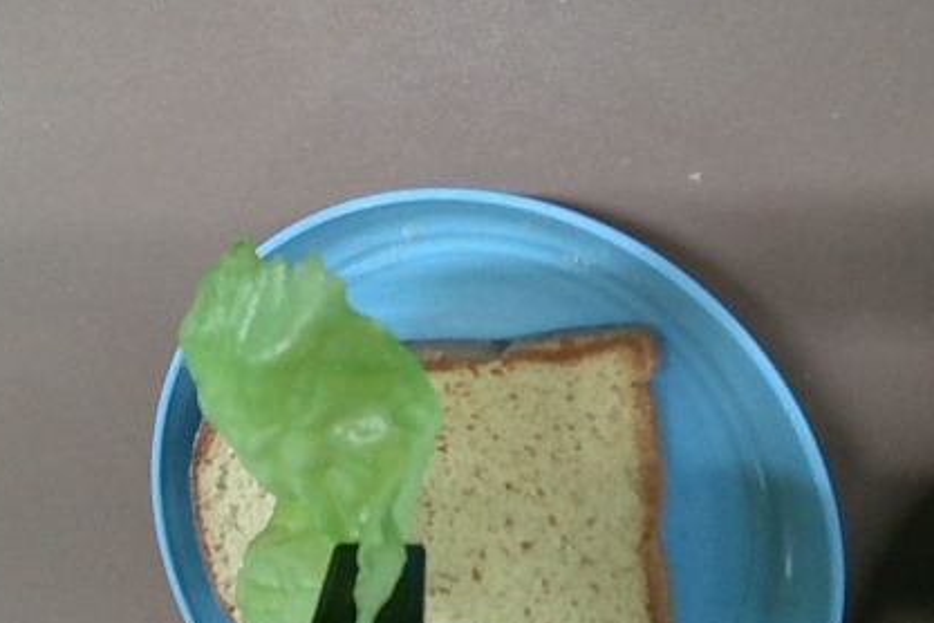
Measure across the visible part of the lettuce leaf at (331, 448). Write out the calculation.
Real span ≈ 3.5 cm
Endpoints: (247, 467), (437, 426)
Apparent span = sqrt((437 - 247)^2 + (467 - 426)^2) = 194 px
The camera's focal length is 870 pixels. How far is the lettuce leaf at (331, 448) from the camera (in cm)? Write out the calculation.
Distance = focal length * real span / apparent span = 870 * 3.5 / 194 = 15.7 cm
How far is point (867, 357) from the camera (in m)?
0.221
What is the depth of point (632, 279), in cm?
22.0
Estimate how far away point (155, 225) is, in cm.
28.8
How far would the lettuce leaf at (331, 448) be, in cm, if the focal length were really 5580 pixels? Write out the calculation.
Distance = focal length * real span / apparent span = 5580 * 3.5 / 194 = 100.7 cm
